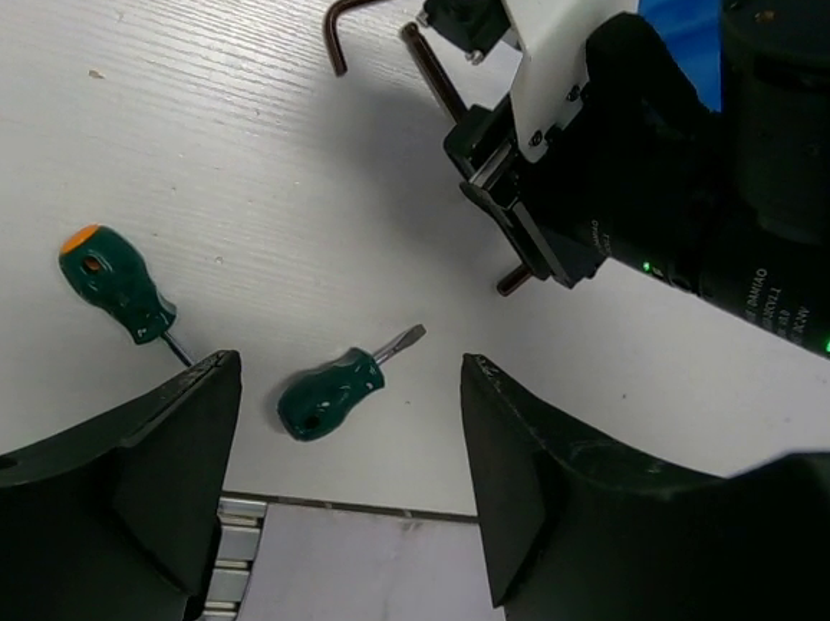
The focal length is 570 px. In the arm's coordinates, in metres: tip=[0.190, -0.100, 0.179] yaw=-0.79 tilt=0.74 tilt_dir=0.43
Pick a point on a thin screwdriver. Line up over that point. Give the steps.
Thin screwdriver: at (102, 267)
Spot straight below the gripper: (268, 275)
Error right in the picture ≈ -0.080 m
Error up in the picture ≈ 0.012 m
Picture right, in the arm's axes = (cos(yaw), sin(yaw)) = (cos(-0.79), sin(-0.79)) = (0.704, -0.710)
Picture up, in the arm's axes = (-sin(yaw), cos(yaw)) = (0.710, 0.704)
Move = error right × picture right + error up × picture up = -0.080 × (0.704, -0.710) + 0.012 × (0.710, 0.704) = (-0.048, 0.065) m
New position = tip + move = (0.190, -0.100) + (-0.048, 0.065) = (0.142, -0.035) m
Length of the move = √((-0.048)² + 0.065²) = 0.081 m
Lined up to begin with (within 0.02 m)? 0.081 ≥ 0.02, so no
